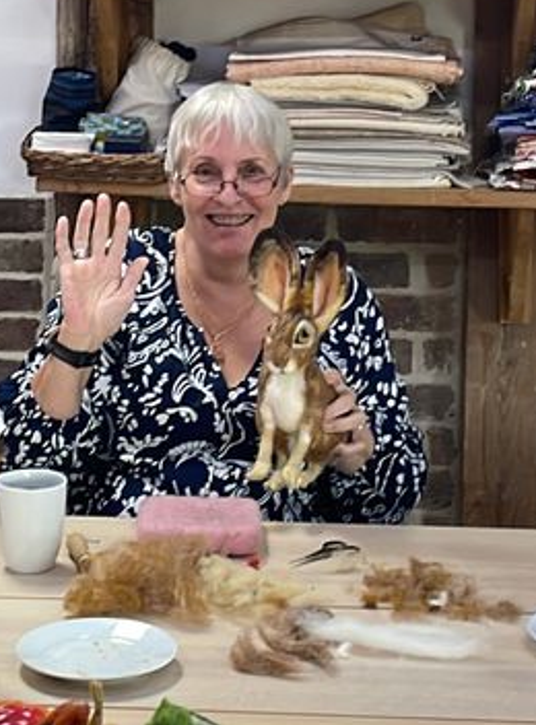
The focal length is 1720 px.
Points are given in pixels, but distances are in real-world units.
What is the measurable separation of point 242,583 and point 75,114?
139cm

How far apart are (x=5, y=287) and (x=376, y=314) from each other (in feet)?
3.16

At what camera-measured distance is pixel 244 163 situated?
237 centimetres

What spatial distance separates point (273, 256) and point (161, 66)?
3.70 ft

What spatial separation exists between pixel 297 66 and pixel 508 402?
29.8 inches

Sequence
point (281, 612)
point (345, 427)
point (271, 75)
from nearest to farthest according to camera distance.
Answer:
point (281, 612)
point (345, 427)
point (271, 75)

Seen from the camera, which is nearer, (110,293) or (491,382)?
(110,293)

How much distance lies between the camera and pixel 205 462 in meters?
2.39

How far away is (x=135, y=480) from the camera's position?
2414 millimetres

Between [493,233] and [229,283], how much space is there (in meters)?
0.83

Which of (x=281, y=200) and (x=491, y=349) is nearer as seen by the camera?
(x=281, y=200)

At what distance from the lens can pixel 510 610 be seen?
1802 millimetres

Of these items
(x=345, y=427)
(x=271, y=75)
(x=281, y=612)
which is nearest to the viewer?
(x=281, y=612)

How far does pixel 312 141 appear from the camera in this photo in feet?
9.60

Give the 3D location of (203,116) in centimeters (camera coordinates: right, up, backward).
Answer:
(-9, 34, -238)

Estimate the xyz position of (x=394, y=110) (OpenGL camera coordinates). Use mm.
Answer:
(214, 426, -2905)

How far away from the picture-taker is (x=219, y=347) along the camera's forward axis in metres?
2.48

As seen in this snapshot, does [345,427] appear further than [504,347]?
No

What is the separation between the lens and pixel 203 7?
3165 millimetres

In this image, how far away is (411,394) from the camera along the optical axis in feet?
10.7

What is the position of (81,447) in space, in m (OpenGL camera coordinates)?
(-0.26, -0.12, -2.40)

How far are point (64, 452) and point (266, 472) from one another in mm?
438

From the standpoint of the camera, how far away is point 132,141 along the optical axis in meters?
2.92
